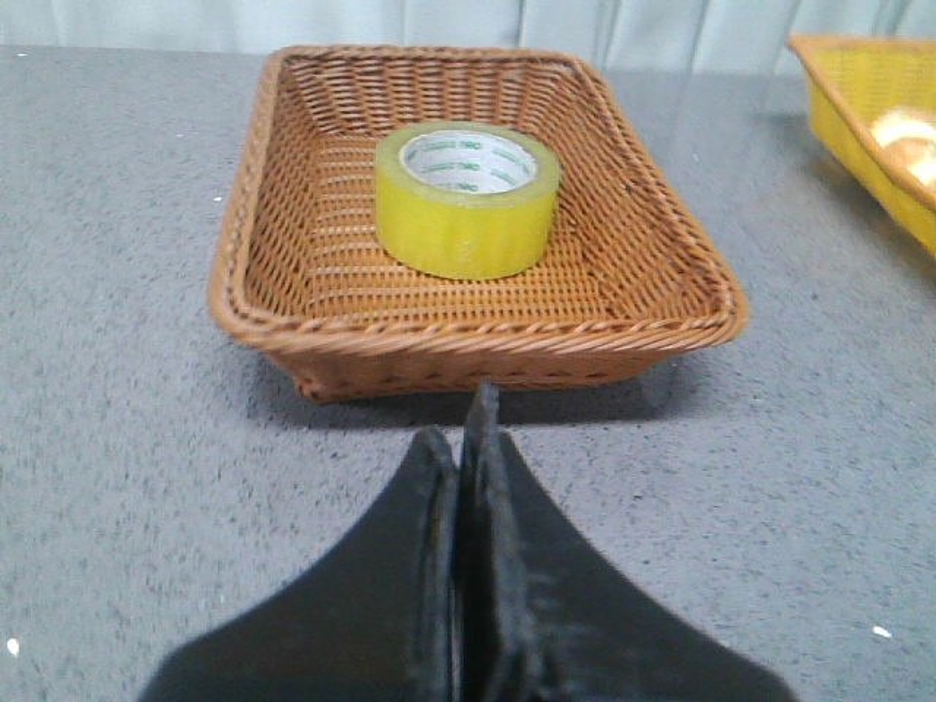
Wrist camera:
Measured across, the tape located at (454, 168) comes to 102 millimetres.
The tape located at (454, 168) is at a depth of 461 millimetres.
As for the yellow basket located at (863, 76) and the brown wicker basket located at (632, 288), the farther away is the yellow basket.
